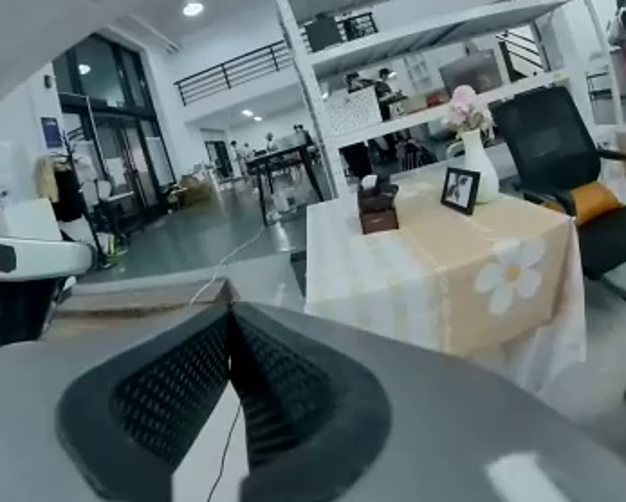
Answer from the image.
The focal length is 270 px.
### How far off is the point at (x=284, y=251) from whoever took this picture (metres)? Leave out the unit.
2.1

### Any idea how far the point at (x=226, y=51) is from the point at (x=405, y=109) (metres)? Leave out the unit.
5.8

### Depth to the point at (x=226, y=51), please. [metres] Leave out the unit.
5.1

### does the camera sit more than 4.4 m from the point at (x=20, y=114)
nope

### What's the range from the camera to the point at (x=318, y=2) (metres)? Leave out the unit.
1.2

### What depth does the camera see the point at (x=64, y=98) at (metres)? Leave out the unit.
2.6

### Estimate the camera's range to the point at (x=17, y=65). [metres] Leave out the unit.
1.2

